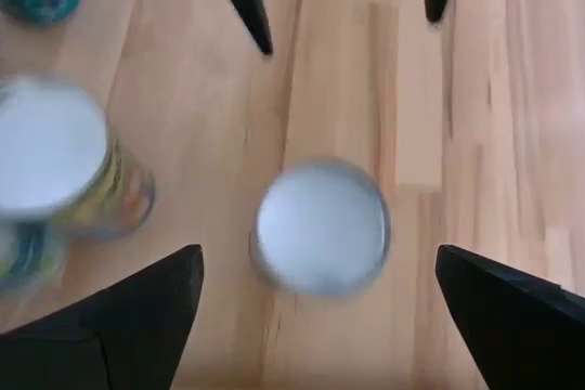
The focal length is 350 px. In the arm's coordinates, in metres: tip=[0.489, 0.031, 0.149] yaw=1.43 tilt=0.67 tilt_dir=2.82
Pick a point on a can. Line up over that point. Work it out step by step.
Can: at (322, 231)
Going straight down, the gripper lands at: (296, 273)
Error right in the image: about 0.012 m
Error up in the image: about 0.021 m
Image right, in the arm's axes = (cos(yaw), sin(yaw)) = (cos(1.43), sin(1.43)) = (0.140, 0.990)
Image up, in the arm's axes = (-sin(yaw), cos(yaw)) = (-0.990, 0.140)
Move = error right * image right + error up * image up = 0.012 * (0.140, 0.990) + 0.021 * (-0.990, 0.140) = (-0.019, 0.015) m
New position = tip + move = (0.489, 0.031) + (-0.019, 0.015) = (0.470, 0.046) m
Length of the move = sqrt((-0.019)^2 + 0.015^2) = 0.024 m
Lined up already (within 0.02 m)? 0.024 >= 0.02, so no
